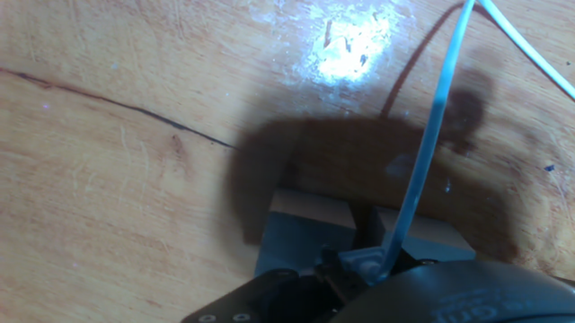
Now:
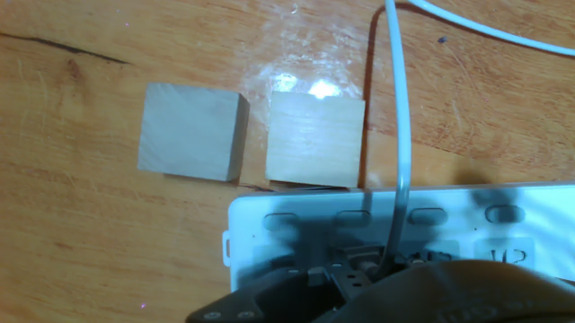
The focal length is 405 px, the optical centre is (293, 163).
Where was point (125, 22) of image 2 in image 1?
[233, 106]
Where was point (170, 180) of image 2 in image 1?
hidden
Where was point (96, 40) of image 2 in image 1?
[202, 120]
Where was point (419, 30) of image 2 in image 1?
[528, 155]
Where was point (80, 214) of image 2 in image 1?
[172, 279]
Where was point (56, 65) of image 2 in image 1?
[159, 139]
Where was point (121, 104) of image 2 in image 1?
[221, 185]
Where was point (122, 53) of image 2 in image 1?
[227, 136]
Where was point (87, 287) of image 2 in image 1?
out of view
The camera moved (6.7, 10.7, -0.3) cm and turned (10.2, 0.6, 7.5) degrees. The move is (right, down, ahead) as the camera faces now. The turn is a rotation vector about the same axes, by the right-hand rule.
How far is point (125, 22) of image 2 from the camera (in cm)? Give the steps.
Same point in image 1: (233, 106)
Lens distortion: small
Without the rotation = (233, 106) rotated by (-10.2, -0.6, -7.5) degrees = (227, 187)
Shift in y = 187 - 22 = 165 px
Pixels from centre = 187 - 163 = 24 px
Depth = (focal length × move down - pixels from centre × move ahead) / shift = (405 × 10.7 - 24 × (-0.3)) / 165 = (4333.5 - (-7.2)) / 165 = 4340.7 / 165 = 26.3 cm
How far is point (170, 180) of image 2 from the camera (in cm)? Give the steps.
Same point in image 1: hidden, so can't triangulate
Estimated depth ≈ 26.7 cm
